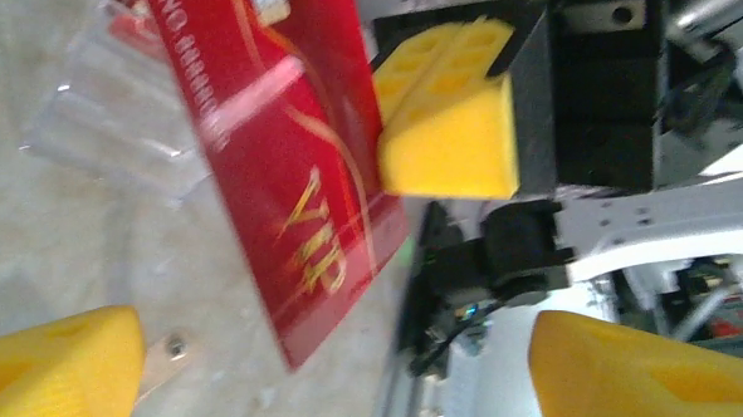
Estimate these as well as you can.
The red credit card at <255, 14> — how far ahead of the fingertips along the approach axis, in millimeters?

Something like 25 millimeters.

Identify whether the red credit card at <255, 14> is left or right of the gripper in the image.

Left for the red credit card at <255, 14>.

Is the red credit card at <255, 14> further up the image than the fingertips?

Yes.

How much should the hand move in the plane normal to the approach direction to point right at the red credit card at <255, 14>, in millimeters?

It's 15 millimeters left and 55 millimeters up.

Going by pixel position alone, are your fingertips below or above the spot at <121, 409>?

In the image, the fingertips are above the spot at <121, 409>.

